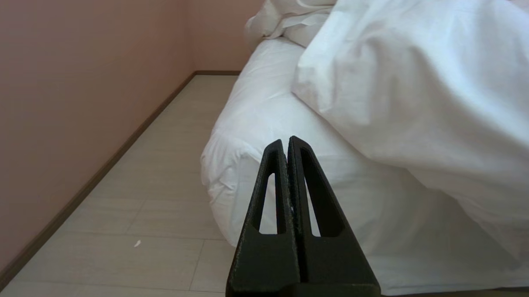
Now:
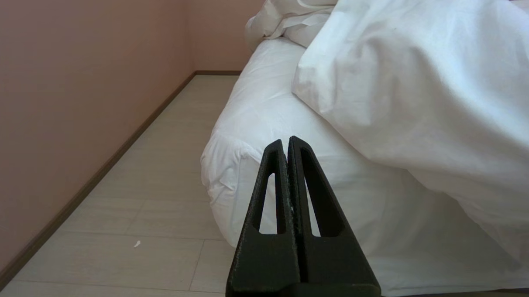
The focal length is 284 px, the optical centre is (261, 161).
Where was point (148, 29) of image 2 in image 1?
[147, 29]
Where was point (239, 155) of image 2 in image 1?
[239, 155]
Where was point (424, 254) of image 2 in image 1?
[424, 253]
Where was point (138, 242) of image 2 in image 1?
[138, 242]
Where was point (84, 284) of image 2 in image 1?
[84, 284]
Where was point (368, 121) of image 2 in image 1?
[367, 121]
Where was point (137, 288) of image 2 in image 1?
[138, 288]
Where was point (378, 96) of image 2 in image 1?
[377, 95]
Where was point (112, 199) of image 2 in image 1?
[112, 199]
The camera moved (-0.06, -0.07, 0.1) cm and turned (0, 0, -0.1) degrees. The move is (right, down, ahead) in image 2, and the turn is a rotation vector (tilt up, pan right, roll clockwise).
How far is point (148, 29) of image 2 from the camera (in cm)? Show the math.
Same point in image 1: (147, 29)
Lens distortion: small
Without the rotation = (147, 29) rotated by (0, 0, 0.1) degrees = (147, 29)
Shift in x = 147 - 148 = -1 px, too small to triangulate
Depth by eye ~ 171.6 cm
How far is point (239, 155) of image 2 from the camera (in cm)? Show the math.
Same point in image 1: (239, 155)
Lens distortion: small
Without the rotation = (239, 155) rotated by (0, 0, 0.1) degrees = (239, 155)
Shift in x = 239 - 239 = 0 px, too small to triangulate
Depth by eye ~ 46.8 cm
